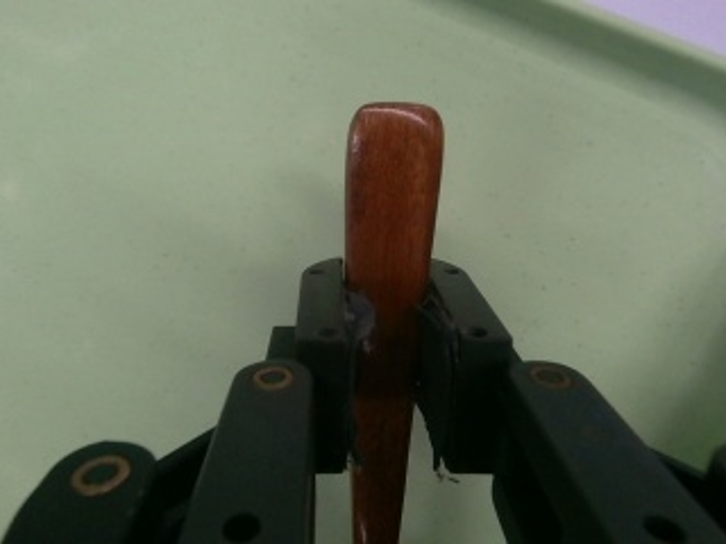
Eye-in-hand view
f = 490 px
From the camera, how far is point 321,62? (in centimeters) That's 13.7 cm.
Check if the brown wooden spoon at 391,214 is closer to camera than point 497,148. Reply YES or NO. YES
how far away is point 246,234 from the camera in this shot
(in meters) Around 0.139 m.
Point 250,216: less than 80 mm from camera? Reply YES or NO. NO
